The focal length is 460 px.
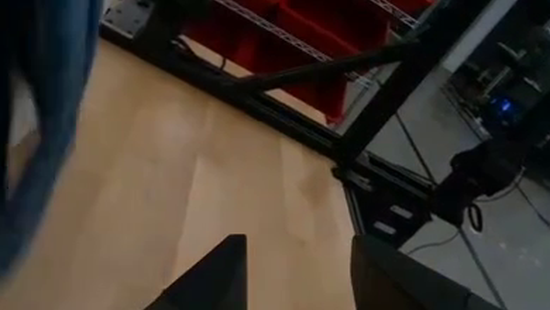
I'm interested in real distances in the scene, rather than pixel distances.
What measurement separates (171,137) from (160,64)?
182 mm

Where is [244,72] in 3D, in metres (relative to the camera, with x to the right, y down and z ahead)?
(-0.059, -0.156, 0.875)

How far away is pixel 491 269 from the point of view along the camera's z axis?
309.4cm

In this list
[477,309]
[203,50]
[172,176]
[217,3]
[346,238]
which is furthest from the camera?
[217,3]

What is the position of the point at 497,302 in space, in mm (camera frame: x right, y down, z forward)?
(1347, 897, 2764)

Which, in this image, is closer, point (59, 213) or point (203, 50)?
point (59, 213)

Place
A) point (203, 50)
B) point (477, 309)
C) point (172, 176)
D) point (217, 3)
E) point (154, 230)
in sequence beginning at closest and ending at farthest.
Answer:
point (477, 309) < point (154, 230) < point (172, 176) < point (203, 50) < point (217, 3)

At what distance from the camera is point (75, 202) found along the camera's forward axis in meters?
0.408

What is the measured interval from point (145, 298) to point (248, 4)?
1793mm

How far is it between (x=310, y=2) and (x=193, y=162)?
1.692m

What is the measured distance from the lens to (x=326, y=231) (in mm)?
613

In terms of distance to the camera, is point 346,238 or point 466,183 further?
point 466,183

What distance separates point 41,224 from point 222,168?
25.6 centimetres

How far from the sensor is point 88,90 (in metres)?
0.556

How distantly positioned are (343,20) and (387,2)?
0.231 m

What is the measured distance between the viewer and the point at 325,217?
64.1 cm

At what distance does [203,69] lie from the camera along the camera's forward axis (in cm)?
74.2

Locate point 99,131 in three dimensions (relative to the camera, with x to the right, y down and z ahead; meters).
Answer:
(-0.197, -0.026, 0.507)

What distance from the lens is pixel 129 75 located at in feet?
2.101

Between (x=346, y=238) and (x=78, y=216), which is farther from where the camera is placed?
(x=346, y=238)

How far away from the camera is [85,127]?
0.498 meters

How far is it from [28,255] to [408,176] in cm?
71.2

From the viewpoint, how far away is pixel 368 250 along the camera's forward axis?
0.095 metres
